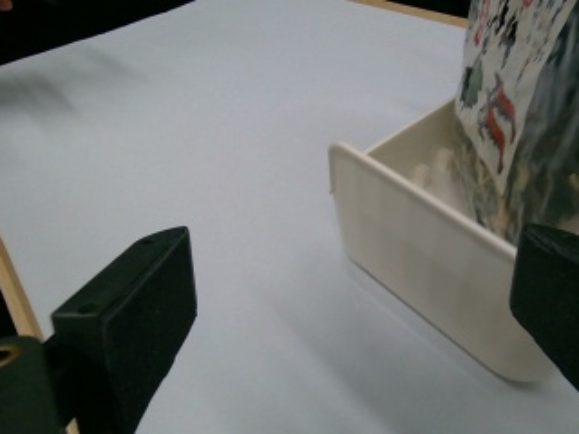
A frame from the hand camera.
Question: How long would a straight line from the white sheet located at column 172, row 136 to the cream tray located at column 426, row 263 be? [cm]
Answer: About 28.2 centimetres

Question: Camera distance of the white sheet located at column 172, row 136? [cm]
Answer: About 37.2 centimetres

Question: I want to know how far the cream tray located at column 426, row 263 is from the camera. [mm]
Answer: About 164 millimetres

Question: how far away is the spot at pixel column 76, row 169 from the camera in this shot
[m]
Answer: About 0.355 metres

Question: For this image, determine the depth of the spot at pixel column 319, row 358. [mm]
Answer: About 200 millimetres

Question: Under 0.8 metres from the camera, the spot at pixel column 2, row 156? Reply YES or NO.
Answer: YES

